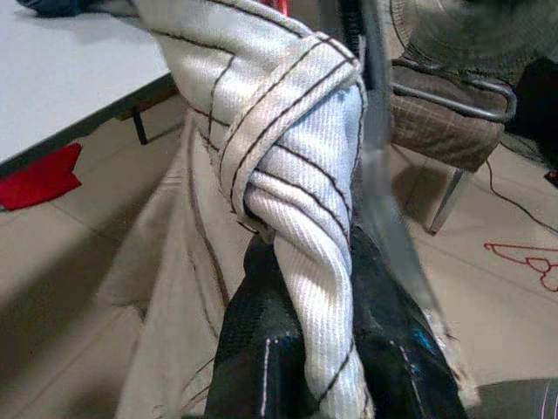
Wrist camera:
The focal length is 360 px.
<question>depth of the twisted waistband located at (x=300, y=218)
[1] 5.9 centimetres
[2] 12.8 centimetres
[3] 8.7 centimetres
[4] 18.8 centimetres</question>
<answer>[1]</answer>
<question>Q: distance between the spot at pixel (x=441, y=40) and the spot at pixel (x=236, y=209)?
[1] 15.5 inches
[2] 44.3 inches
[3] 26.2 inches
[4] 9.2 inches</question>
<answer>[2]</answer>
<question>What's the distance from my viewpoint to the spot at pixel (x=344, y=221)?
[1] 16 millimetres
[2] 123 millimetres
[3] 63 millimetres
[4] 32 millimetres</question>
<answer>[3]</answer>
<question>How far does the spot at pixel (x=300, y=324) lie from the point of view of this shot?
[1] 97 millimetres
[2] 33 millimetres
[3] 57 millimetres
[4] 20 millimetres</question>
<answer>[3]</answer>
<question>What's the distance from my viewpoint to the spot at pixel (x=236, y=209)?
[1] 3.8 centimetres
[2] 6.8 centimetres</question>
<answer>[2]</answer>
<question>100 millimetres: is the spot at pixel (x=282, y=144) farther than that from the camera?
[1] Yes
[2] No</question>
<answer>[2]</answer>
